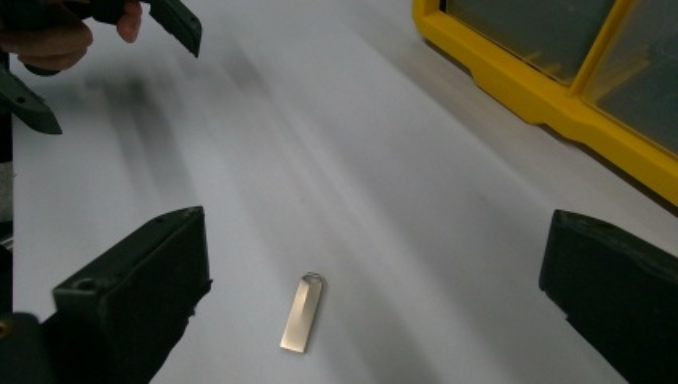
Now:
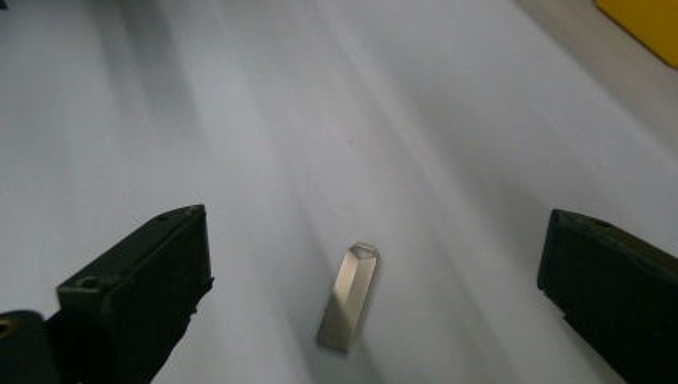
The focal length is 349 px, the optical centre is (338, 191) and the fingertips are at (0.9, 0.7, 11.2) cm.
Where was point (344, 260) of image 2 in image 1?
[299, 286]
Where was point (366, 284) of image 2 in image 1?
[315, 302]
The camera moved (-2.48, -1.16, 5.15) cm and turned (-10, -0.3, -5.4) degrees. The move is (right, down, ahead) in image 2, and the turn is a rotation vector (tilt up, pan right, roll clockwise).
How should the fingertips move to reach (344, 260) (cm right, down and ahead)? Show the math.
Same point in image 1: (299, 286)
Lens distortion: small
With the camera's turn undone = (299, 286) rotated by (10, 0.3, 5.4) degrees = (296, 219)
Shift in x = 296 - 344 = -48 px
Pixels from centre = 296 - 338 = -42 px
Depth = (focal length * move right - pixels from centre * move ahead) / shift = (349 * (-2.48) - (-42) * 5.15) / (-48) = (-865.52 - (-216.3)) / (-48) = -649.22 / (-48) = 13.5 cm
Right of the camera = (x - centre x) * depth / focal length = (344 - 338) * 13.5 / 349 = 0.2 cm
Down from the camera = (y - centre y) * depth / focal length = (260 - 191) * 13.5 / 349 = 2.7 cm
From the fingertips = (right, down, depth) - fingertips = (0.2, 2.7, 13.5) - (0.9, 0.7, 11.2) = (-0.7, 2.0, 2.3) cm
Between the fingers? no
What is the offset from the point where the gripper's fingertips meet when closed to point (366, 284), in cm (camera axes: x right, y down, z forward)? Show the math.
Same point in image 1: (315, 302)
Lens distortion: small
With the camera's turn undone = (315, 302) rotated by (10, 0.3, 5.4) degrees = (311, 235)
Shift in x = 311 - 366 = -55 px
Pixels from centre = 311 - 338 = -27 px
Depth = (focal length * move right - pixels from centre * move ahead) / shift = (349 * (-2.48) - (-27) * 5.15) / (-55) = (-865.52 - (-139.05)) / (-55) = -726.47 / (-55) = 13.2 cm
Right of the camera = (x - centre x) * depth / focal length = (366 - 338) * 13.2 / 349 = 1.1 cm
Down from the camera = (y - centre y) * depth / focal length = (284 - 191) * 13.2 / 349 = 3.5 cm
From the fingertips = (right, down, depth) - fingertips = (1.1, 3.5, 13.2) - (0.9, 0.7, 11.2) = (0.2, 2.8, 2.0) cm
Between the fingers? no
